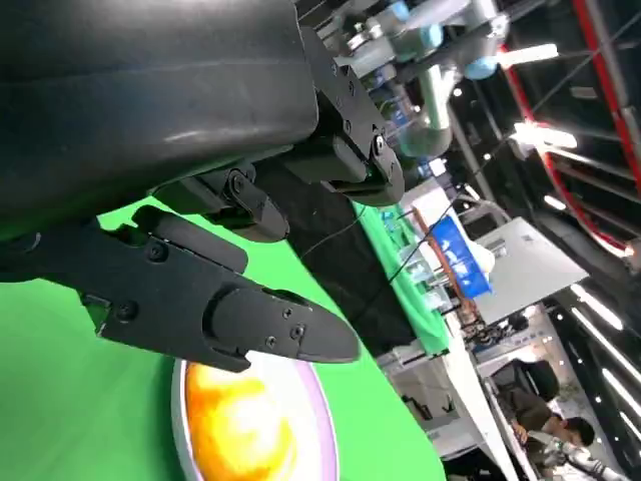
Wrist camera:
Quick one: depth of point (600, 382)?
Its depth is about 5.29 metres.
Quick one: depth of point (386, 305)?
Its depth is about 1.02 metres.
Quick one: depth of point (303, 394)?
Its depth is about 0.39 metres.
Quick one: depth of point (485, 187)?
Its depth is about 6.04 metres.
